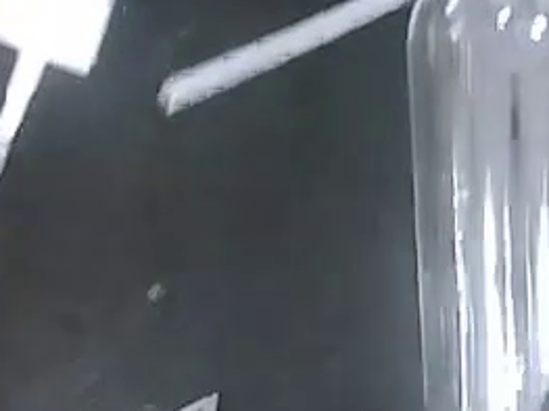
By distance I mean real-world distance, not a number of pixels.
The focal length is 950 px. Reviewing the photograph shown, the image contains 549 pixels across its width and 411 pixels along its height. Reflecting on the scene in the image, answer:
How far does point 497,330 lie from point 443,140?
1.80 inches

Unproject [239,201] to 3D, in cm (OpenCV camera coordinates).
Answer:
(-0.9, -0.1, 23.1)

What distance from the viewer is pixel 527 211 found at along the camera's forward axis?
21.2 cm

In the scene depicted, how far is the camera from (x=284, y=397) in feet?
0.756

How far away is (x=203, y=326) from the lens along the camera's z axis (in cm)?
23.3

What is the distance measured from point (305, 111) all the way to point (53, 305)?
0.079 metres

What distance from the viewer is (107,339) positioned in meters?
0.238

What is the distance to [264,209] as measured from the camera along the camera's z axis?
0.230 metres

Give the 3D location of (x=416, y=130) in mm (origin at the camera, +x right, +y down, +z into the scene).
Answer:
(33, -18, 223)

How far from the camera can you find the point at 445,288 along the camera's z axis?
0.722ft

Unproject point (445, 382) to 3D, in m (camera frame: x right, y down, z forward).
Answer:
(0.041, 0.042, 0.222)

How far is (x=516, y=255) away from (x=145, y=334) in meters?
0.093

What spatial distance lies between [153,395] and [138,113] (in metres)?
0.069

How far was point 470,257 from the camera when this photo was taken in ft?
0.710

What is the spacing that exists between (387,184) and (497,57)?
1.52 inches

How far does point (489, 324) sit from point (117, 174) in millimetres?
97

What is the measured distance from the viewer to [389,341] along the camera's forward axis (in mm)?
226

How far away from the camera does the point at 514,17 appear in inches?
8.28
